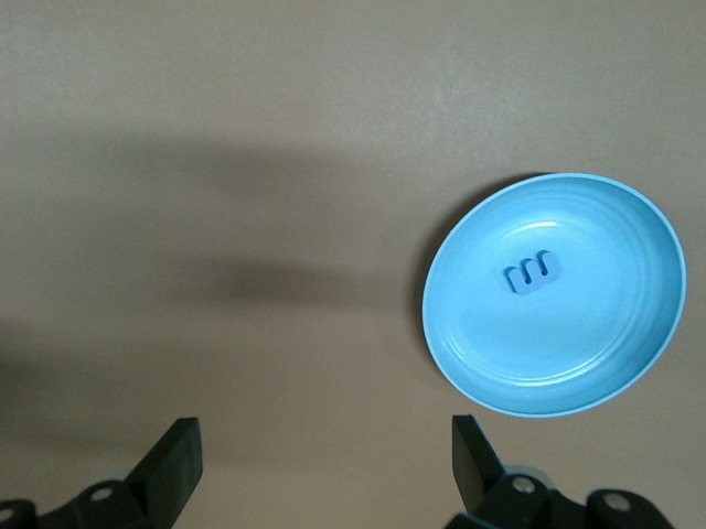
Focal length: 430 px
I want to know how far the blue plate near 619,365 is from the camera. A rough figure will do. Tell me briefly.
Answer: Its depth is about 13 in.
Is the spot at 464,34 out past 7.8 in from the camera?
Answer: Yes
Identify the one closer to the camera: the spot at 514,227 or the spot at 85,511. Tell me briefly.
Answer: The closer one is the spot at 85,511.
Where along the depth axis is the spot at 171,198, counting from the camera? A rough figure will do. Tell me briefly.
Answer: Roughly 13 in from the viewpoint.
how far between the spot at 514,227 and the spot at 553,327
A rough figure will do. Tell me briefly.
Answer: Around 4 in.
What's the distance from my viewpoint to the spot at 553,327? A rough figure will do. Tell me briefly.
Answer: Depth: 14 in.
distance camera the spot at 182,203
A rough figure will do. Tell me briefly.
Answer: 13 in or so.
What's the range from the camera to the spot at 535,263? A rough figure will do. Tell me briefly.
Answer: Its depth is about 13 in.
